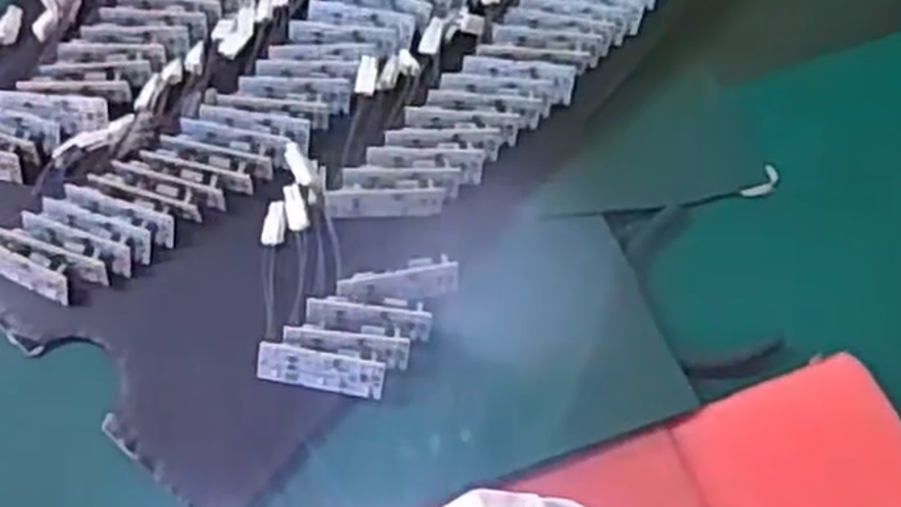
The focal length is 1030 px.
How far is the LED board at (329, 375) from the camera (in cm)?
53.6
